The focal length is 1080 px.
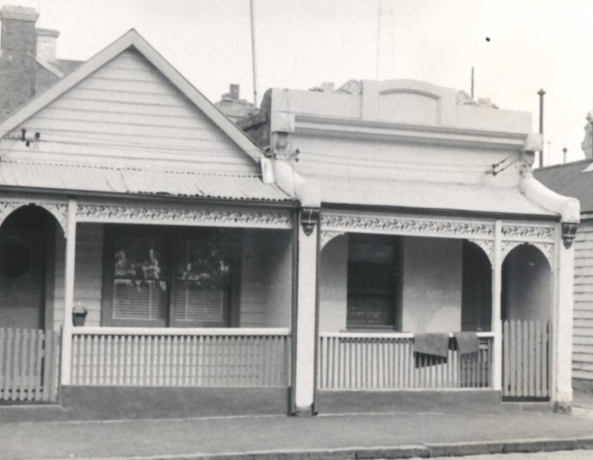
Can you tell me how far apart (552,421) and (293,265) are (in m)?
4.36

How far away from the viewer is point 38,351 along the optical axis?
14151 millimetres

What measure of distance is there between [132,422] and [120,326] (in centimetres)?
206

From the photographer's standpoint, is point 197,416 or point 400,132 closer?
point 197,416

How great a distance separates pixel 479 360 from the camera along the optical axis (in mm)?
16821

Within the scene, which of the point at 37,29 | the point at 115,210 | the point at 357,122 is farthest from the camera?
the point at 37,29

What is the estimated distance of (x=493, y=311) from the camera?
658 inches

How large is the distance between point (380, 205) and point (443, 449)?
443 cm

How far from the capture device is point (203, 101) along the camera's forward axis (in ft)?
53.0

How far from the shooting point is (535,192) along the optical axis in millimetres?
17880

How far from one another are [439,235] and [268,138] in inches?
123

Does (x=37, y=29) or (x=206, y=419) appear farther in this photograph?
(x=37, y=29)

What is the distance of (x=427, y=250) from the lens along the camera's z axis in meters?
18.2

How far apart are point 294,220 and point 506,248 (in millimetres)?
3577

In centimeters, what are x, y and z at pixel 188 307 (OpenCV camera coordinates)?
(-166, 119, 1650)

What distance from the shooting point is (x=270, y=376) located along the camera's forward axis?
15.6m

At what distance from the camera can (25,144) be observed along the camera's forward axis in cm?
1521

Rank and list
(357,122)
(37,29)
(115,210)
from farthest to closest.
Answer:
(37,29), (357,122), (115,210)

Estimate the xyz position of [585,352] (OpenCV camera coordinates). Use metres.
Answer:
(5.59, 2.37, 20.87)

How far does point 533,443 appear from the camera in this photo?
13288 millimetres

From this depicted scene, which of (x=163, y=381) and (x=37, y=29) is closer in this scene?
(x=163, y=381)

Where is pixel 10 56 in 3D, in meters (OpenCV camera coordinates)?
(-8.44, -5.11, 31.60)

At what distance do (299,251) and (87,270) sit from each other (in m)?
3.17
